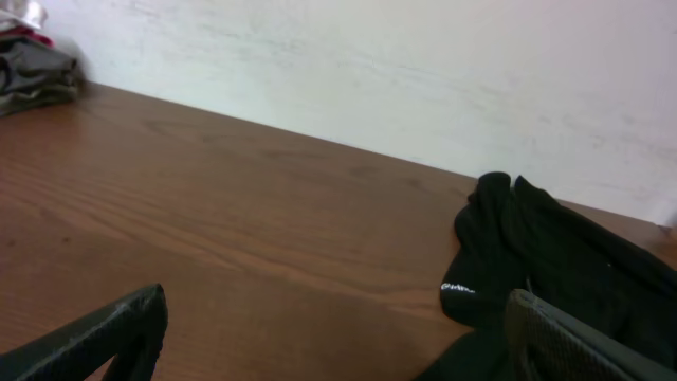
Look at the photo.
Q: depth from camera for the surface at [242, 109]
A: about 623 millimetres
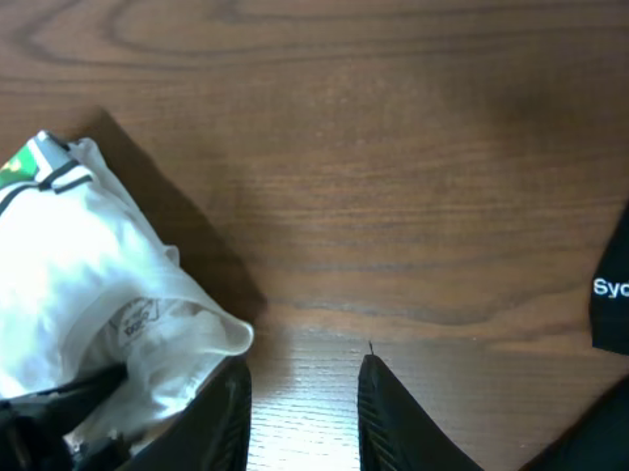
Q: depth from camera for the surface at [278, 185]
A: about 304 millimetres
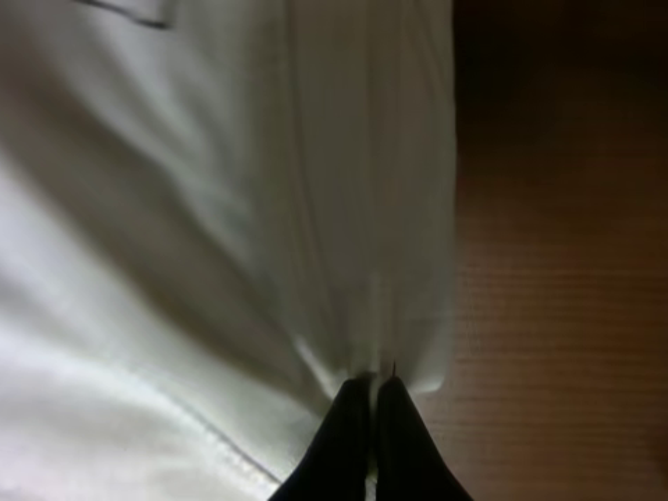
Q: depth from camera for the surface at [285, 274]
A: about 138 millimetres
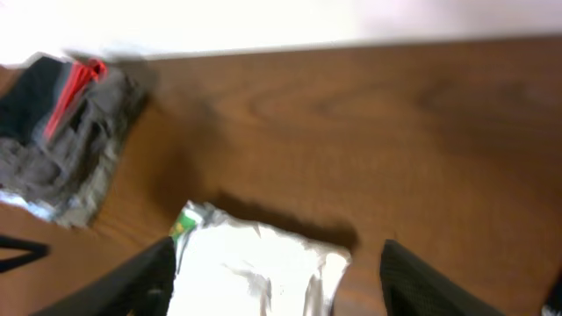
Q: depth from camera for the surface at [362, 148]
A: about 368 millimetres
